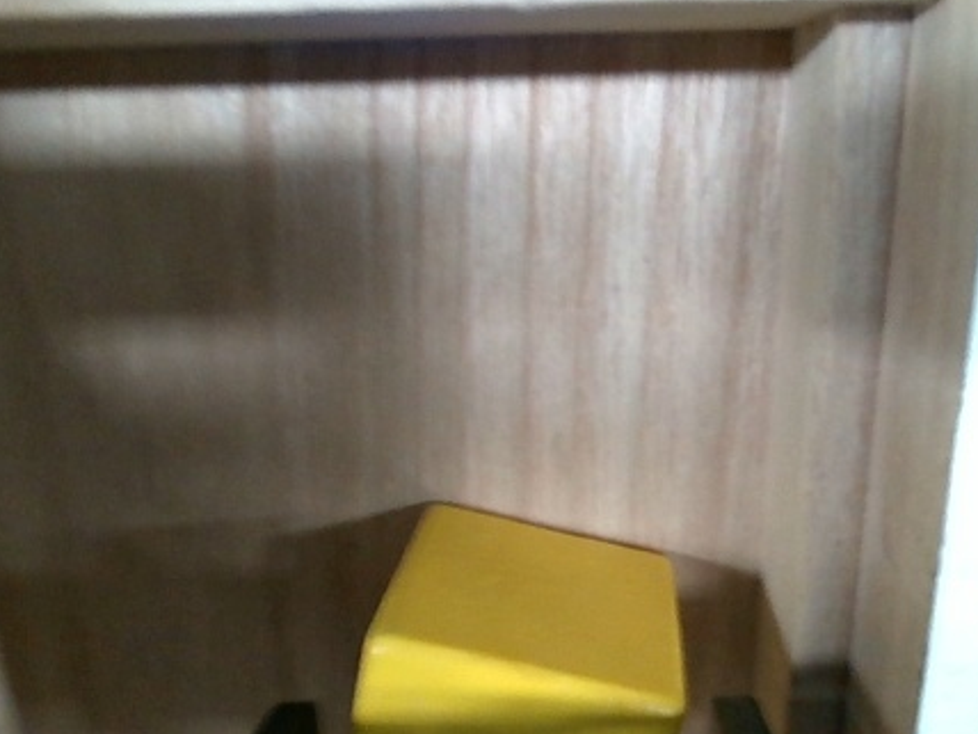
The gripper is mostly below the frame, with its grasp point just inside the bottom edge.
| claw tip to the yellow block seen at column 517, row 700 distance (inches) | 1.5 |
